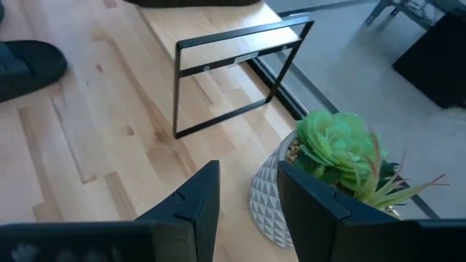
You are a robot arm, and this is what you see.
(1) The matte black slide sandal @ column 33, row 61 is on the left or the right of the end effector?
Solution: Left.
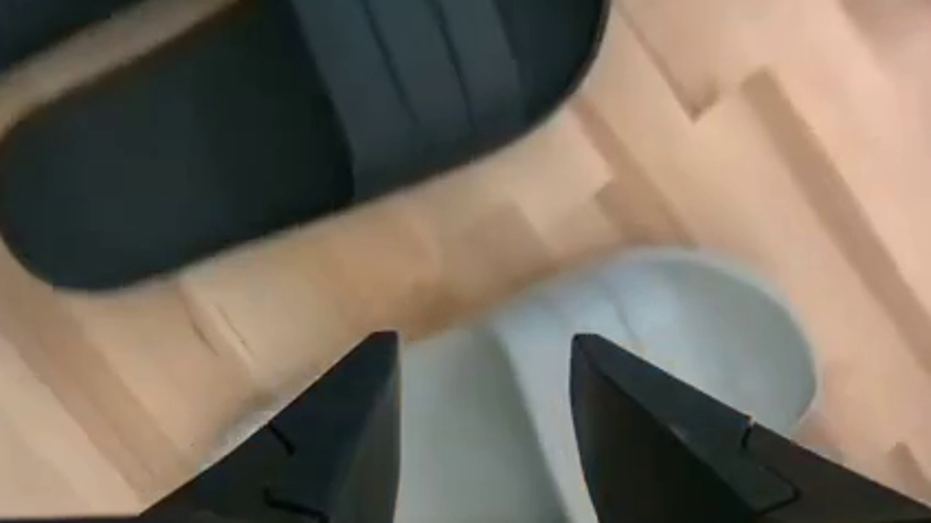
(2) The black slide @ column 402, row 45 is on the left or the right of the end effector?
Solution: Left.
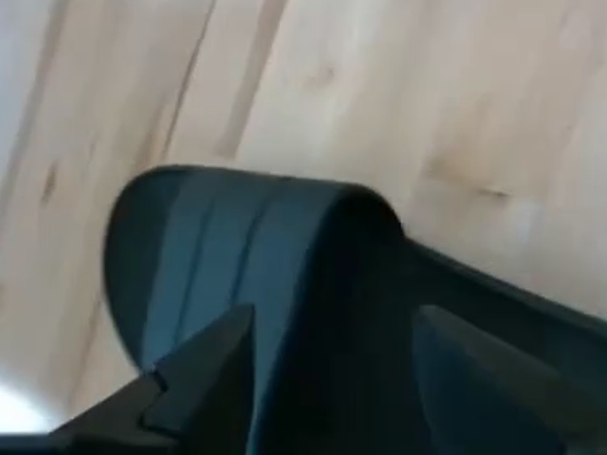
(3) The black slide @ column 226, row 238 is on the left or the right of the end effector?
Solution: Left.
